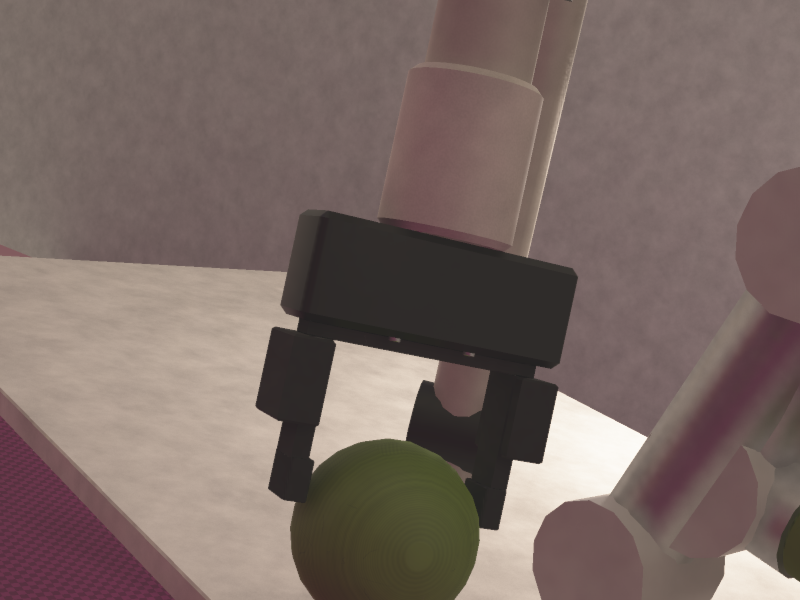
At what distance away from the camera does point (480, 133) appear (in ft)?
1.710

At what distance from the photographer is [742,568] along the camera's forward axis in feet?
4.534

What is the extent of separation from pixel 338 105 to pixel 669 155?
1.208 m

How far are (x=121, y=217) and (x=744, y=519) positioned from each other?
14.594ft

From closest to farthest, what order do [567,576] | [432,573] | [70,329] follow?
[432,573] → [567,576] → [70,329]

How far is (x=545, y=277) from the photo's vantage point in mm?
552

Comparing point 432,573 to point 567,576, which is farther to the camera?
point 567,576

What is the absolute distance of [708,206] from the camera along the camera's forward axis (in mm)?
3808

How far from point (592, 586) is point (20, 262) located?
4.347ft

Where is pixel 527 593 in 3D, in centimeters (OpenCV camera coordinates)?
(11.7, 26.9, 120.5)

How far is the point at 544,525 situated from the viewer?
36.99 inches

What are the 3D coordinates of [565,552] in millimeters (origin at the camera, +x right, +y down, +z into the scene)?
(117, 178, 926)

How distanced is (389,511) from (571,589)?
44.7 cm

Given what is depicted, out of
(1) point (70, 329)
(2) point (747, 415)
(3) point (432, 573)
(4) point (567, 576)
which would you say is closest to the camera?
(3) point (432, 573)

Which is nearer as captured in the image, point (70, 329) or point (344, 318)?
point (344, 318)

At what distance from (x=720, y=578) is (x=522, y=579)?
0.310 metres

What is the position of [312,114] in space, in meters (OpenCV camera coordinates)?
(-0.303, -0.642, 4.557)

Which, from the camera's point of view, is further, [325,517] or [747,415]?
[747,415]

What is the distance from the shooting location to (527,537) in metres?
1.340

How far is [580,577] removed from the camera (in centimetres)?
91.7

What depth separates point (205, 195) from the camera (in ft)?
15.902

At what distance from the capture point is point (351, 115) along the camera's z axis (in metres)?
4.468
